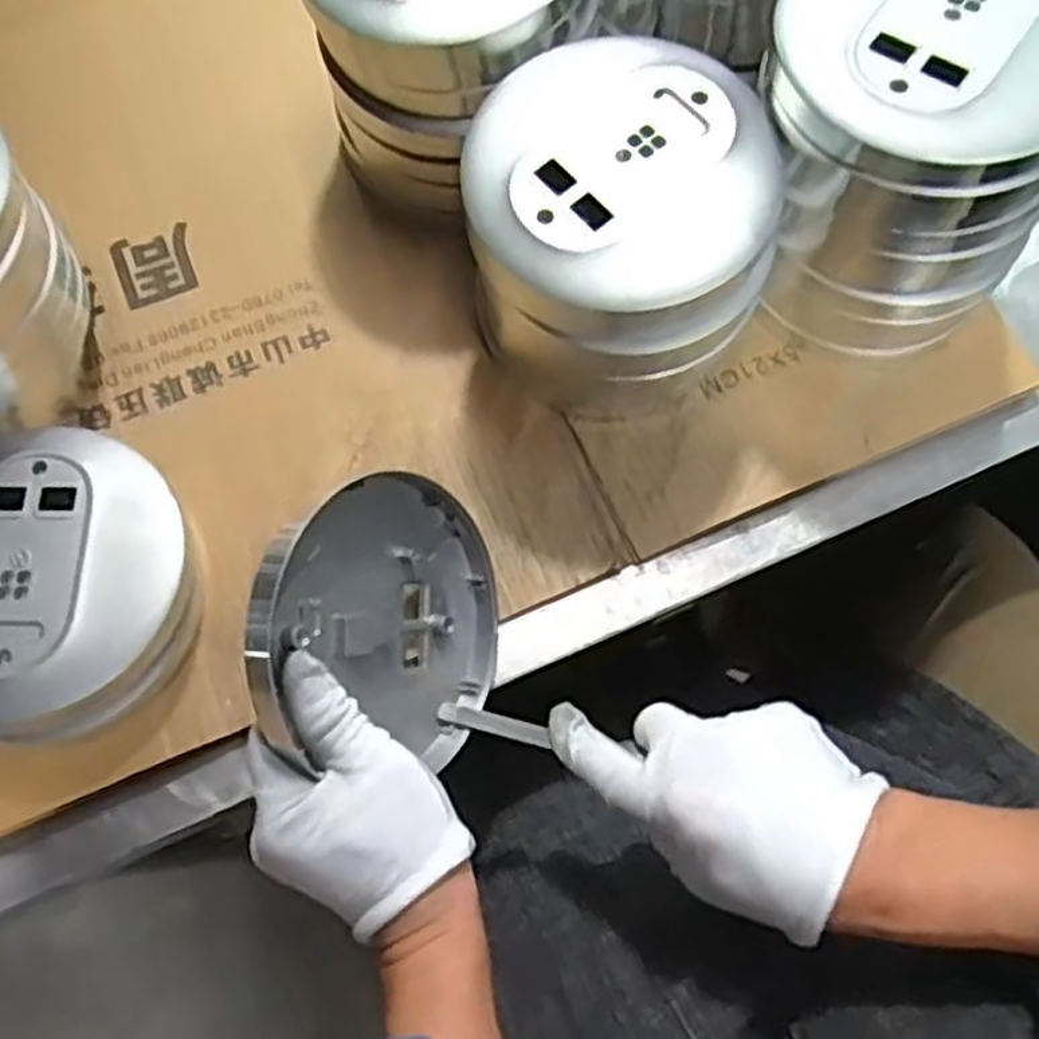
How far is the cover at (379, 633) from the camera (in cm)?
40.3
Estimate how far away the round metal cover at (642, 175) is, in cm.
39.2
